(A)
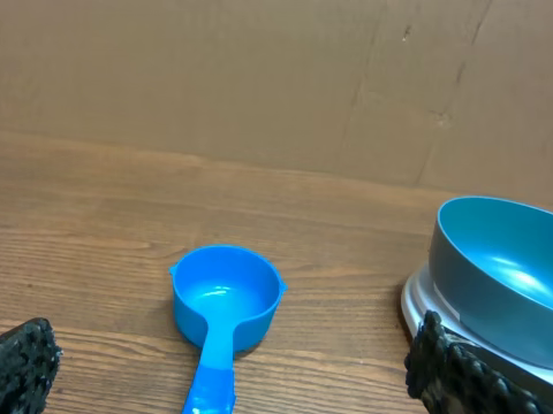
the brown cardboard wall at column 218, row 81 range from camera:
0.559 m
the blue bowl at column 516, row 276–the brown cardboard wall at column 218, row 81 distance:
0.447 m
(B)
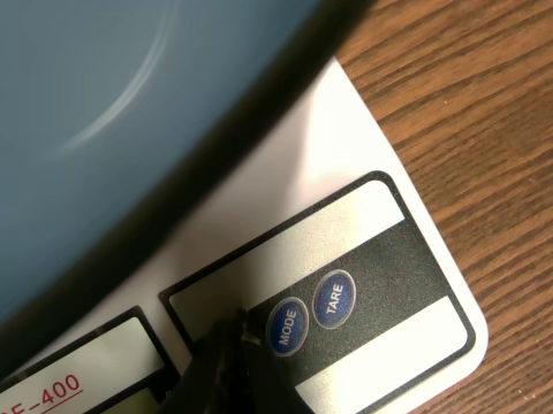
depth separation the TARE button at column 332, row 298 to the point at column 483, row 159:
0.028 m
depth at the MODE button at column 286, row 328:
0.098 m
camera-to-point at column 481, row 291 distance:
0.123 m
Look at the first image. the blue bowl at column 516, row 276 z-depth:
0.386 m
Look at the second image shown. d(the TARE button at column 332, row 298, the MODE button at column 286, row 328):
0.014 m
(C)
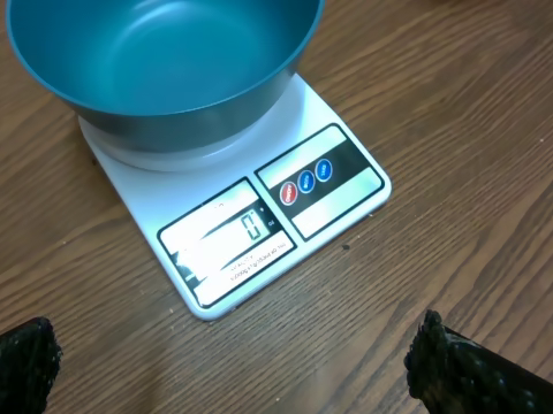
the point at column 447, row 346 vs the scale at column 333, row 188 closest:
the point at column 447, row 346
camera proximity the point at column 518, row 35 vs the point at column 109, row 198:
the point at column 109, row 198
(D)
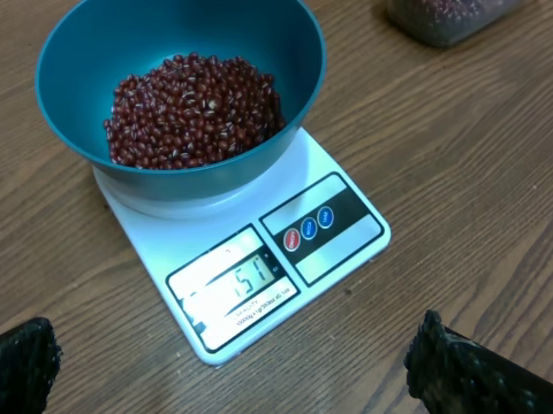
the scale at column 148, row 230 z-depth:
0.246 m
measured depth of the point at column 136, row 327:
0.237 m
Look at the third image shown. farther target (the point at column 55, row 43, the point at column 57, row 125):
the point at column 57, row 125
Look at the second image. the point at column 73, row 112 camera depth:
0.103 m
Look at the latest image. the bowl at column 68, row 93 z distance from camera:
0.224 m
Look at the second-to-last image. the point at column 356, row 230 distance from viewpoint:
0.254 m
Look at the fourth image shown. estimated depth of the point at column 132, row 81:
0.271 m
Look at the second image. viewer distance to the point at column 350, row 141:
0.102 m
